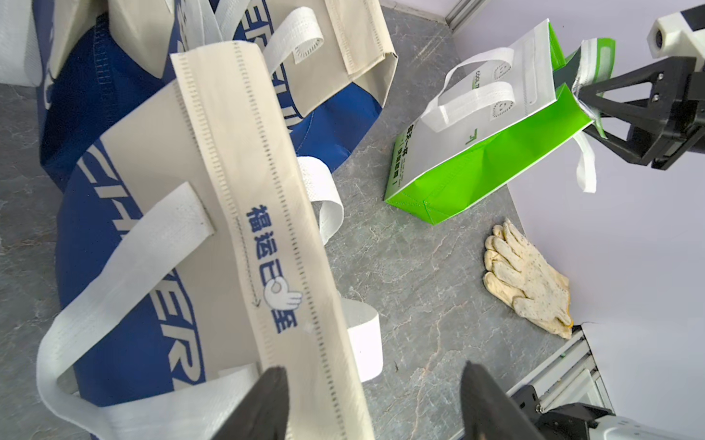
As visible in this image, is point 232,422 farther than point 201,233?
No

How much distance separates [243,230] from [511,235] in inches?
22.67

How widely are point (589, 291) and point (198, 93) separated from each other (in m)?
0.757

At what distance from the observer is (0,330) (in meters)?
0.278

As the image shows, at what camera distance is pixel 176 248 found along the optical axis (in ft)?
0.507

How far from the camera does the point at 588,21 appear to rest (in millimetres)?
560

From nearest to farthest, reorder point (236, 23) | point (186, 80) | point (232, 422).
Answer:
point (232, 422)
point (186, 80)
point (236, 23)

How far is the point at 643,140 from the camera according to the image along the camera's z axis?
0.296 metres

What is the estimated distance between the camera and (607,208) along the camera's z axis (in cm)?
58.7

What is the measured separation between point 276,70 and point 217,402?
22.4 centimetres

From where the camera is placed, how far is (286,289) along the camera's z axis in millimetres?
140

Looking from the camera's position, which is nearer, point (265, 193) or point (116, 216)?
point (265, 193)

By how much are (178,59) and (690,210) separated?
72.1cm

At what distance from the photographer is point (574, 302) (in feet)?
2.165

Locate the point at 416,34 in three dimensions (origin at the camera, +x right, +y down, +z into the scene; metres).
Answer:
(0.137, -0.373, 0.669)

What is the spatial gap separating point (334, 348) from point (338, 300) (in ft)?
0.057

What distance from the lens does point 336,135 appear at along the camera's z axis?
352 millimetres

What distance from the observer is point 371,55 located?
21.3 cm

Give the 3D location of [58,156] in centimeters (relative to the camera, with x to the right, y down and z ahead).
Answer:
(-21.6, -4.5, 24.9)

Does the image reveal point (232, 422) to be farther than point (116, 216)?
No

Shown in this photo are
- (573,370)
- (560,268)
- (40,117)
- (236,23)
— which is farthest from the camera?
(560,268)

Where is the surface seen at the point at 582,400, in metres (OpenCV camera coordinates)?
(0.432, 0.316, 0.604)

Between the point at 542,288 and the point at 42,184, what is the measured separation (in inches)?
28.74
